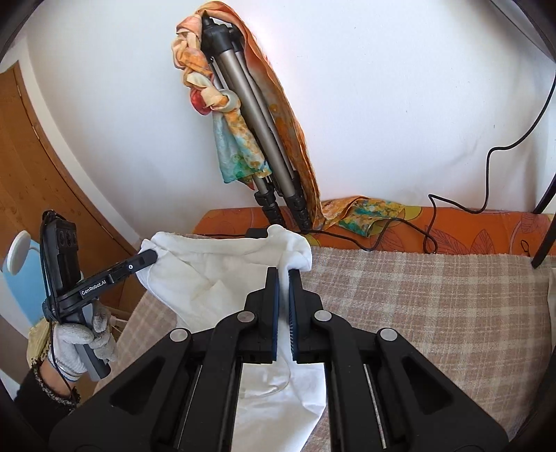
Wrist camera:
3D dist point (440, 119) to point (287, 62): 17.5 cm.
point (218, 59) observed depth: 16.4 cm.
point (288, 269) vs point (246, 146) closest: Point (288, 269).
